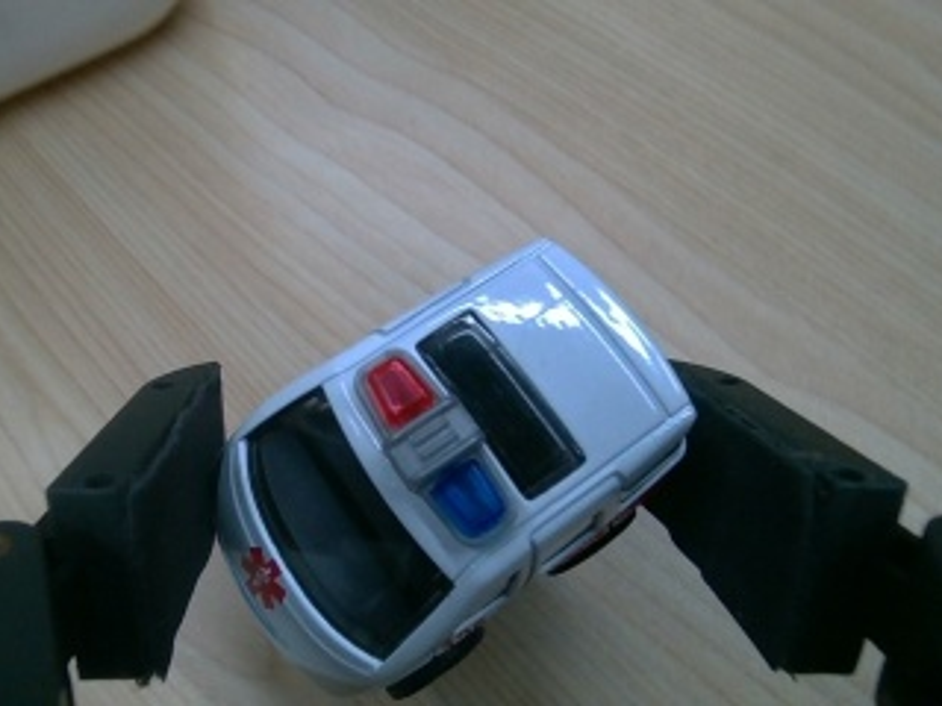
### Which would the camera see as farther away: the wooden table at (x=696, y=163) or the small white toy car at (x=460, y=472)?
the wooden table

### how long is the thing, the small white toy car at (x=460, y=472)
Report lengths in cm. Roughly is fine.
roughly 6 cm

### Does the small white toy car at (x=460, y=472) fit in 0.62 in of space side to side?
no

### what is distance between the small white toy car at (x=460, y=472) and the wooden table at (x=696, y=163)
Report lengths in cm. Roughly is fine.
roughly 14 cm

